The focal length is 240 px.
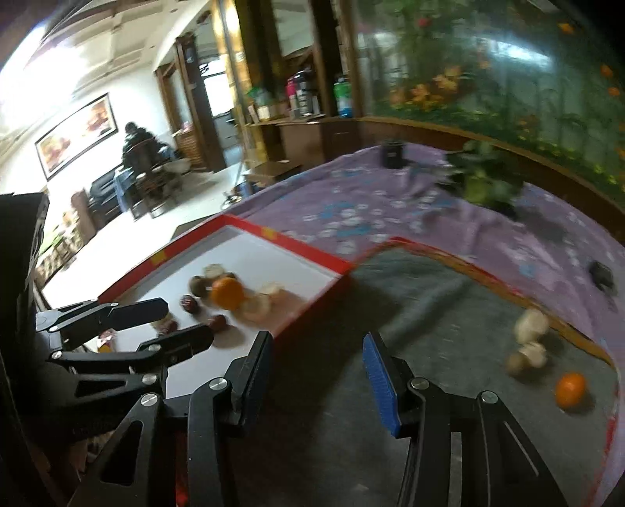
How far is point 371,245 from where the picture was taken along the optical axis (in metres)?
0.307

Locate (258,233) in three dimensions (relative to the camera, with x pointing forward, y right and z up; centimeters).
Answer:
(33.5, -8.1, 6.2)

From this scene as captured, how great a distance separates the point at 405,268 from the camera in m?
0.257

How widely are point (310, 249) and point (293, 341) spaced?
0.109m

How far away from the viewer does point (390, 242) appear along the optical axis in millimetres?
293

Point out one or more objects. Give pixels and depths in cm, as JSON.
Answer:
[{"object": "tray", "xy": [289, 240], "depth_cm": 29.0}, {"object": "orange", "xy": [227, 293], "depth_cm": 22.2}, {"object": "purple flowered table", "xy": [371, 218], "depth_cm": 35.3}, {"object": "grey mat", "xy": [430, 312], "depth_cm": 21.2}, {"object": "brown round fruits", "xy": [199, 285], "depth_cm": 24.8}, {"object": "pale chunks", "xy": [258, 302], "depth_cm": 22.6}]

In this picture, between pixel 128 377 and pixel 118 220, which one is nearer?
pixel 128 377

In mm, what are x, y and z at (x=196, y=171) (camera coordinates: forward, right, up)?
(3620, -2108, 1890)

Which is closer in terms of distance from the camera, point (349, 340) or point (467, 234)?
point (349, 340)

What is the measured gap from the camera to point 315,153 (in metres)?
1.521

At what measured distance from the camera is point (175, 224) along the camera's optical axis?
2224 millimetres

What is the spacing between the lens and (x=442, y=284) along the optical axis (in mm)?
231

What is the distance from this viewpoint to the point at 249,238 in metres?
0.350

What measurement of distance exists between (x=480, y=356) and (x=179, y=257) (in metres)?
0.415

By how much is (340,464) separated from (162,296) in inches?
11.18

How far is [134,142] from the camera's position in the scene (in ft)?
6.338

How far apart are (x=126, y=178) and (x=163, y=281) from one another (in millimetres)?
3441

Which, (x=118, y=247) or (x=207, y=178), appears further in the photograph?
(x=207, y=178)
